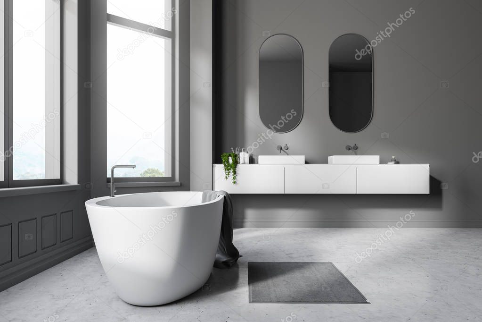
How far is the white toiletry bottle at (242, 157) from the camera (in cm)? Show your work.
Edge pixels: (242, 148), (242, 164)
Actual size ≈ 18.8 cm
Apparent size = 164 − 148 = 16 px
Focal length ≈ 300 px
Distance from the camera = focal length × actual size / apparent size = 300 × 18.8 / 16 = 352.5 cm
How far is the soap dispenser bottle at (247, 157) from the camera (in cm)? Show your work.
Edge pixels: (246, 150), (245, 164)
Actual size ≈ 17.0 cm
Apparent size = √((246 − 245)² + (164 − 150)²) = 14 px
Distance from the camera = focal length × actual size / apparent size = 300 × 17.0 / 14 = 364.3 cm
